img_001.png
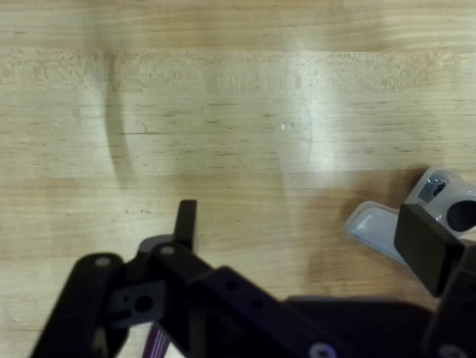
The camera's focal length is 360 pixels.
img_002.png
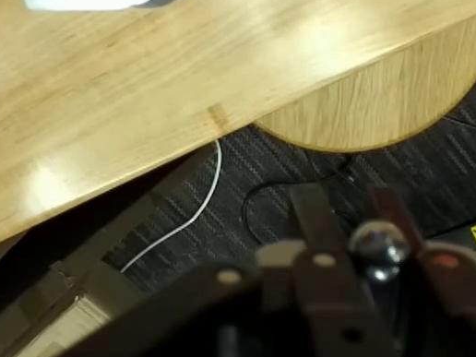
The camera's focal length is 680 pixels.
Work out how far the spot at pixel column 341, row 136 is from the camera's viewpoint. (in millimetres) 840
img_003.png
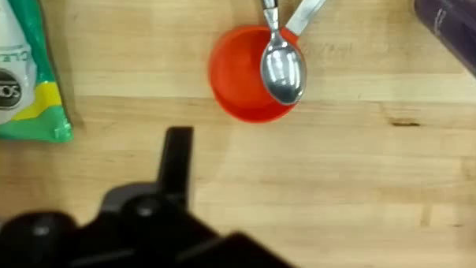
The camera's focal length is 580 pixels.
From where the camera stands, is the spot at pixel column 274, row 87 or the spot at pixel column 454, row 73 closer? spot at pixel column 274, row 87
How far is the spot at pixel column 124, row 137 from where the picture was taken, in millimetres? 503
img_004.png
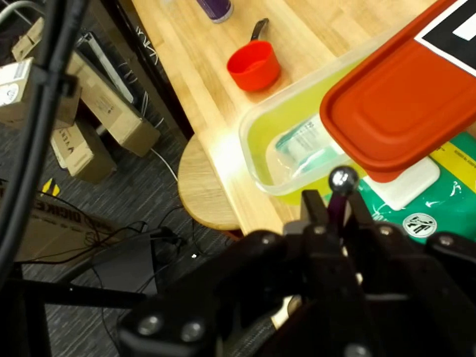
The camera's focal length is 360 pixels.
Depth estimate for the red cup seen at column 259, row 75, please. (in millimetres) 512
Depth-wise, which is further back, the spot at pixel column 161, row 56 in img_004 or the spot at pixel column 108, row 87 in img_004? spot at pixel column 108, row 87 in img_004
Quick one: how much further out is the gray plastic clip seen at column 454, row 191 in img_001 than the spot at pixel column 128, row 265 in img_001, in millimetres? 102
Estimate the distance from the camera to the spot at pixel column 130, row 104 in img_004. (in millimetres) 1926
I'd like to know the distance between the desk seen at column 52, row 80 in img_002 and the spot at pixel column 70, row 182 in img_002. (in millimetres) 87
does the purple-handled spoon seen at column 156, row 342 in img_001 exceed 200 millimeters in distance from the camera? yes
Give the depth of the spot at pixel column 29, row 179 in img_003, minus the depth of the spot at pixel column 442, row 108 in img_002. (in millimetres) -300
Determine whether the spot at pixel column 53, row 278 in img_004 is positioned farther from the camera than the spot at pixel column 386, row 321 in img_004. yes
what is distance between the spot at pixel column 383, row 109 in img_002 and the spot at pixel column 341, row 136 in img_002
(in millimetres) 62
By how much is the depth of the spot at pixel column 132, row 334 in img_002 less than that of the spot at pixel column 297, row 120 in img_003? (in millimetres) 400
